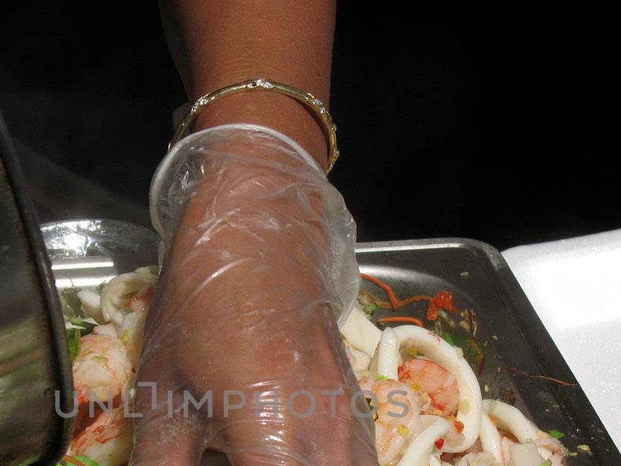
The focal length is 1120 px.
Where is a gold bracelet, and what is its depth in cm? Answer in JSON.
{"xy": [270, 88], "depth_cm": 42.8}
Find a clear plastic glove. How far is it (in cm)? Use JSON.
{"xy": [269, 391], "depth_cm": 35.9}
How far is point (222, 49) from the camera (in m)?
0.441
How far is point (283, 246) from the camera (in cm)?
39.3
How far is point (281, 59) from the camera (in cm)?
43.8
